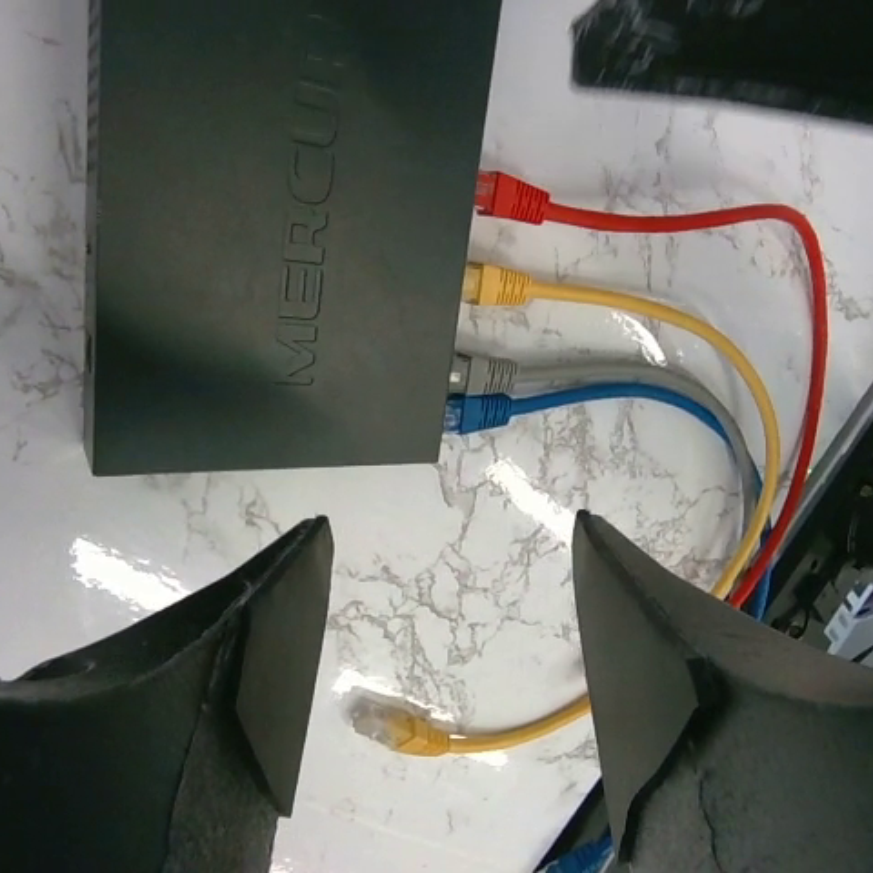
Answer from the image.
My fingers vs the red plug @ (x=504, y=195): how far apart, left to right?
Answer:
17 mm to the right
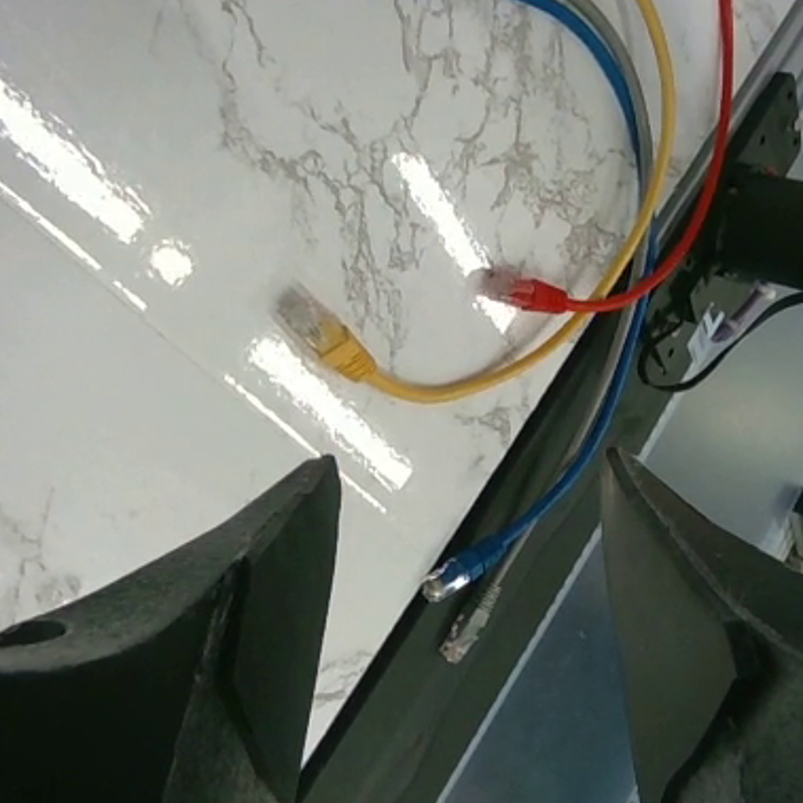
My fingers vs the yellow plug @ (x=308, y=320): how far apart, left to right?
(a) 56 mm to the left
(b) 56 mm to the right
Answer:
(a) 56 mm to the left
